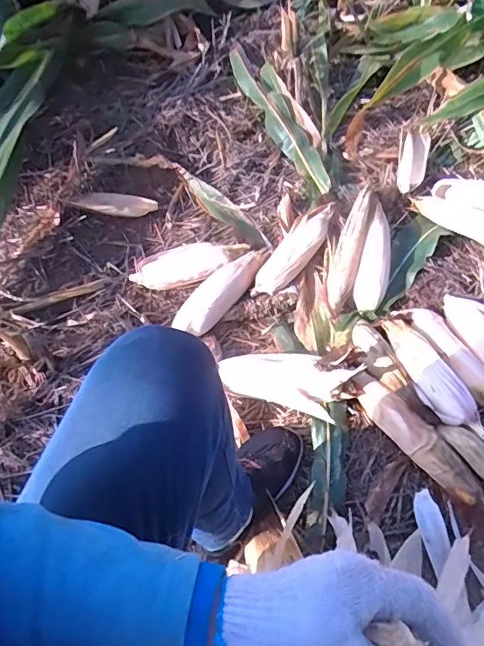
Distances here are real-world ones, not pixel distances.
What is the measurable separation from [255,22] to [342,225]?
979 mm

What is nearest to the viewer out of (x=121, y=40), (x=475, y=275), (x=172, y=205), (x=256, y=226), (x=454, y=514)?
(x=454, y=514)

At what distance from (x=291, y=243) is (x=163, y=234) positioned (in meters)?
0.34

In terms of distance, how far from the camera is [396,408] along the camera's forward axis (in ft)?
2.64

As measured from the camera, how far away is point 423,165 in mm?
1139

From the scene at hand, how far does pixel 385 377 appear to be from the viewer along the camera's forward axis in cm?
85.3

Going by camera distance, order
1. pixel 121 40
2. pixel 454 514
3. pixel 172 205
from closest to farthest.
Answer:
pixel 454 514, pixel 172 205, pixel 121 40

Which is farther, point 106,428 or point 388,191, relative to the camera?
point 388,191

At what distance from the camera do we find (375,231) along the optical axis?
0.98 m

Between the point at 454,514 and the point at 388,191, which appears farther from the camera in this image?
the point at 388,191

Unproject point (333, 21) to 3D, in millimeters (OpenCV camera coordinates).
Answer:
(284, -937, 1488)

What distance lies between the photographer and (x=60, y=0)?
4.844 feet

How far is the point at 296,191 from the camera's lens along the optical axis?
1146 mm

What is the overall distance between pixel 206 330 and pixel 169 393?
55.9cm

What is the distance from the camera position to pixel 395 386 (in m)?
0.84

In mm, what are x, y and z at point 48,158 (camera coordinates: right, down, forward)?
(-565, -478, 1398)

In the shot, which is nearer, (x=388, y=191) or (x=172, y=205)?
(x=388, y=191)

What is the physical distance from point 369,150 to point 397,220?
0.26 meters

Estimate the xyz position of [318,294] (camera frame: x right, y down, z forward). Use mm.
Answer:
(160, -60, 1002)

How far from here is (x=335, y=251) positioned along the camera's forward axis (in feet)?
3.31

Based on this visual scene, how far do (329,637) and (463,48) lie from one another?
61.36 inches

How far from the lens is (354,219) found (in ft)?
3.30

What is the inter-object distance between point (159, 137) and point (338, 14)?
2.306 feet
